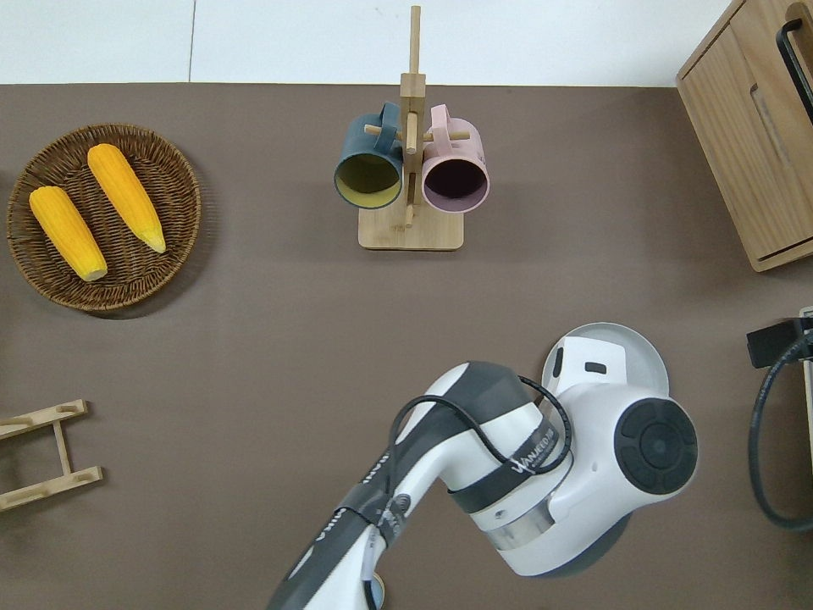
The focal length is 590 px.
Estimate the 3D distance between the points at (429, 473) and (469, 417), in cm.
4.9
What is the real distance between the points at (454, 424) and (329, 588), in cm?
13.6
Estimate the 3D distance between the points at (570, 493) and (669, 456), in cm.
7.4
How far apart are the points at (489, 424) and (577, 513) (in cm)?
8.9
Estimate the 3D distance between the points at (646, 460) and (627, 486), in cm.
2.3
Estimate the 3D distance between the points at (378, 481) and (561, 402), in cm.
19.9
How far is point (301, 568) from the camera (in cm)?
38.2
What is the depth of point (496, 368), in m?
0.461
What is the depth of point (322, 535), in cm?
40.0
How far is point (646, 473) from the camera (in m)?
0.406
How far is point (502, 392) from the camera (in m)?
0.445
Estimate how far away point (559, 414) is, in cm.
52.3
